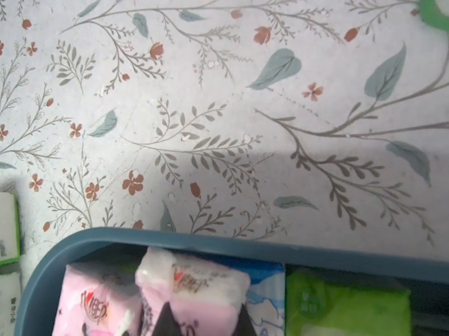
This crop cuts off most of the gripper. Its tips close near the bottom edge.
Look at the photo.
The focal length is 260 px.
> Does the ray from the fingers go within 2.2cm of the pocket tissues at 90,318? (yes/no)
no
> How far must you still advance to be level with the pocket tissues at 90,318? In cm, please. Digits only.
1.5
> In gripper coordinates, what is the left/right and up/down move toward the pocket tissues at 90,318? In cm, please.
left 5.1, then down 2.2
